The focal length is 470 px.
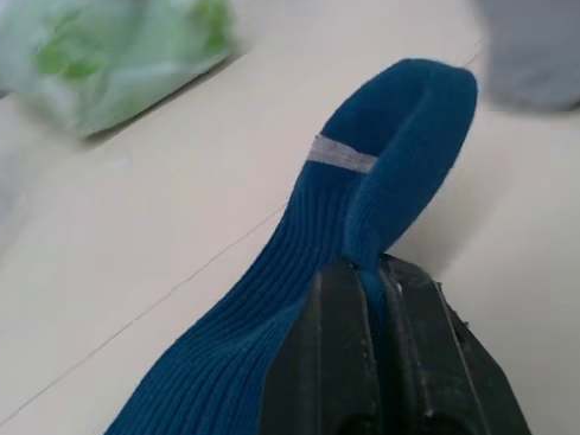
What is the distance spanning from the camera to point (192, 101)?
1.123 feet

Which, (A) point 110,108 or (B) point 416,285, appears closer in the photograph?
(B) point 416,285

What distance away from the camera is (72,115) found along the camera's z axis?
334 mm

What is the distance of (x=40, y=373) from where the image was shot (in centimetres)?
18.9

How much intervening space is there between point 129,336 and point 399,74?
0.14 meters

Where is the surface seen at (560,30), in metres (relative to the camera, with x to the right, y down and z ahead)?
(0.139, -0.096, 0.232)

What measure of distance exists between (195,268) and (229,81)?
189 millimetres

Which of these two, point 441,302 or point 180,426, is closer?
point 441,302

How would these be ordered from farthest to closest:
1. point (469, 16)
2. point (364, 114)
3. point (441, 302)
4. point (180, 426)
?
point (469, 16), point (364, 114), point (180, 426), point (441, 302)

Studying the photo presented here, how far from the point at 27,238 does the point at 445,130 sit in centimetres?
25.2

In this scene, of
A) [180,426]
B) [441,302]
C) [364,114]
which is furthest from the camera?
[364,114]

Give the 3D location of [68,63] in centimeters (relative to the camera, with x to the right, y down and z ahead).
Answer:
(-14.0, -9.7, 30.6)

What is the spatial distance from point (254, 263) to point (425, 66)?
71 mm

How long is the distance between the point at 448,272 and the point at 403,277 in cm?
7.8

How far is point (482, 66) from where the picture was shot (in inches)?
9.58

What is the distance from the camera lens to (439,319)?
6.9 cm

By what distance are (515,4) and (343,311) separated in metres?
0.28

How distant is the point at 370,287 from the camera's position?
0.262 feet

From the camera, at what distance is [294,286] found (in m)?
0.13

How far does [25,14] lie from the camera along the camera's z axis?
0.35 m

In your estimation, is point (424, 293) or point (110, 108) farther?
point (110, 108)

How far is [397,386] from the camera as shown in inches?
2.48

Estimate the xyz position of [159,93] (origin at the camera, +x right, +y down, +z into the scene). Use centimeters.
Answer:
(-9.2, -8.8, 33.8)
